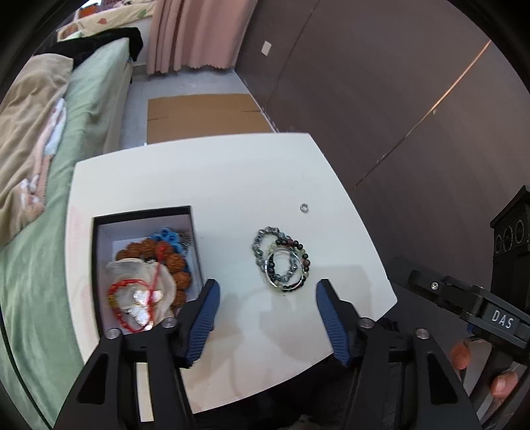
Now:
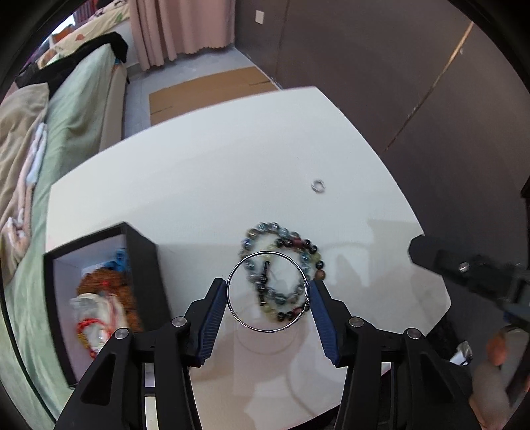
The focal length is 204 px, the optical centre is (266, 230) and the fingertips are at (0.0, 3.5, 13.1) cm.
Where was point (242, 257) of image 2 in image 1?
[254, 247]
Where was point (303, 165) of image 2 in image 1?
[295, 192]
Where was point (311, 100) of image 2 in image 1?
[304, 146]
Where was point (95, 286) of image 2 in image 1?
[144, 251]
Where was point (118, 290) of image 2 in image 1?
[169, 255]
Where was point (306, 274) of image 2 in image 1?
[294, 263]
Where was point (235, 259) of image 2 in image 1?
[249, 249]
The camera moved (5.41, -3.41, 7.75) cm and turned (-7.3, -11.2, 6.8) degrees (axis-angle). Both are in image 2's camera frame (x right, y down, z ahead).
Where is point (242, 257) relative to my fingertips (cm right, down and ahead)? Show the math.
In image 1: (254, 247)
Lens distortion: small
Corrected for the turn = (254, 247) rotated by (7.3, 11.2, -6.8) degrees = (295, 220)
Shift in x = 295 - 242 = 53 px
Pixels from centre = 295 - 266 = 29 px
Depth = (focal length * move right - pixels from centre * move ahead) / shift = (204 * 5.41 - 29 * 7.75) / 53 = (1103.64 - 224.75) / 53 = 878.89 / 53 = 16.6 cm
Right of the camera = (x - centre x) * depth / focal length = (242 - 266) * 16.6 / 204 = -2.0 cm
Down from the camera = (y - centre y) * depth / focal length = (257 - 230) * 16.6 / 204 = 2.2 cm
From the fingertips = (right, down, depth) - fingertips = (-2.0, 2.2, 16.6) - (0.0, 3.5, 13.1) = (-2.0, -1.3, 3.5) cm
Is that point where the fingertips would close? no
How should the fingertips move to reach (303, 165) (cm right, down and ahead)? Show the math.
In image 1: (295, 192)
Lens distortion: small
Corrected for the turn = (295, 192) rotated by (7.3, 11.2, -6.8) degrees = (332, 156)
Shift in x = 332 - 303 = 29 px
Pixels from centre = 332 - 266 = 66 px
Depth = (focal length * move right - pixels from centre * move ahead) / shift = (204 * 5.41 - 66 * 7.75) / 29 = (1103.64 - 511.5) / 29 = 592.14 / 29 = 20.4 cm
Right of the camera: about 3.8 cm
Down from the camera: about -6.7 cm
From the fingertips = (right, down, depth) - fingertips = (3.8, -6.7, 20.4) - (0.0, 3.5, 13.1) = (3.8, -10.2, 7.3) cm
Is that point where the fingertips would close? no
